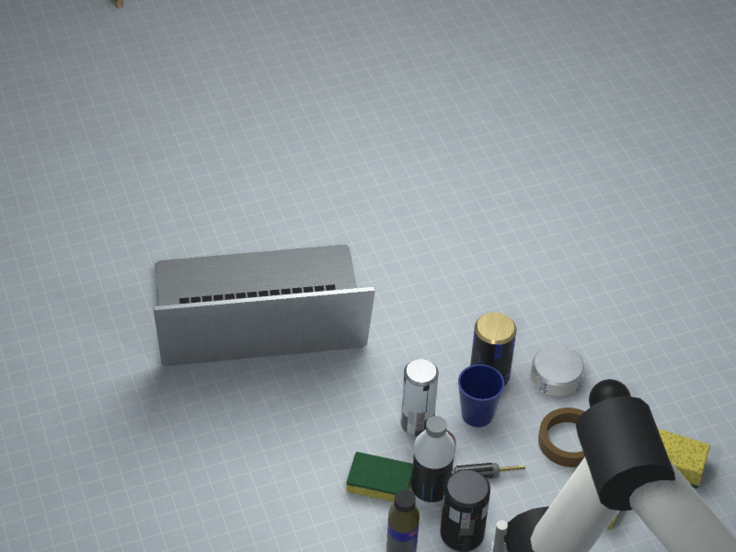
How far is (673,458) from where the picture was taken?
93.01 inches

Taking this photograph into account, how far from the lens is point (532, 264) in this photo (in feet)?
8.81

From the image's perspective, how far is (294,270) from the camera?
264.9 centimetres

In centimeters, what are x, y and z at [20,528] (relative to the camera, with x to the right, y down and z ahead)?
(-51.6, 37.6, 230.1)

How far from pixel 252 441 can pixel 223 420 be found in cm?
6.2

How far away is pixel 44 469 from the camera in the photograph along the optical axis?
7.787 ft

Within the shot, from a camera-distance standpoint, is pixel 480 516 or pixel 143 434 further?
pixel 143 434

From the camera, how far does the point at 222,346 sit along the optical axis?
247.3 centimetres

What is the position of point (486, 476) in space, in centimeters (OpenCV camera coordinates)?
(18.1, 30.6, 236.5)

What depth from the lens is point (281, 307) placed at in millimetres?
2370

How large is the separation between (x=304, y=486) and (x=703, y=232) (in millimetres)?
886

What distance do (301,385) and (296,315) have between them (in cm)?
14.9

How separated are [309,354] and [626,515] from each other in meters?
0.57

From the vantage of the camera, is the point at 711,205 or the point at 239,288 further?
the point at 711,205

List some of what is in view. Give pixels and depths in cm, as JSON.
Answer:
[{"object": "cup", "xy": [479, 394], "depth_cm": 246.3}]

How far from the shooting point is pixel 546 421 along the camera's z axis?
7.958ft

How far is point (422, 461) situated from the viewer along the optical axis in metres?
2.26

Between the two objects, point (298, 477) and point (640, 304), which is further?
point (640, 304)
